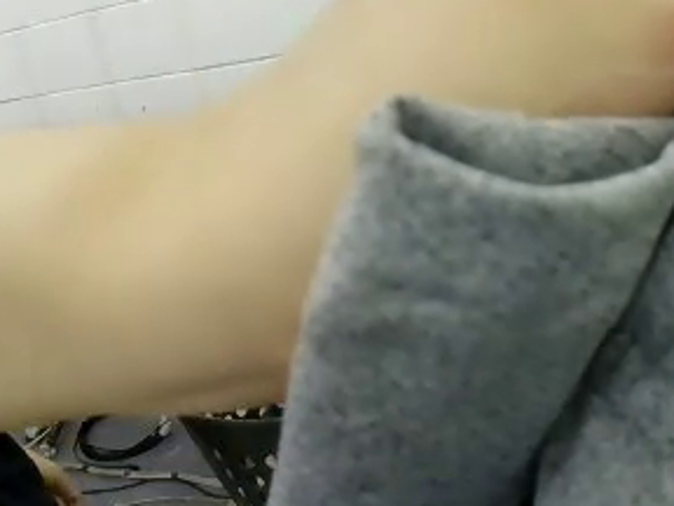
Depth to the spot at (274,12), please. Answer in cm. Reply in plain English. The camera is separated from the spot at (274,12) by 180 cm.
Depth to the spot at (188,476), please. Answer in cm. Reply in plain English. The camera is separated from the spot at (188,476) by 214 cm.
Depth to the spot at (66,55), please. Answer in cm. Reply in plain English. The camera is separated from the spot at (66,55) by 207 cm.
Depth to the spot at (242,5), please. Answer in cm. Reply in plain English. The camera is separated from the spot at (242,5) by 183 cm.
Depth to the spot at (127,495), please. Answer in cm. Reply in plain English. The camera is separated from the spot at (127,495) by 216 cm.
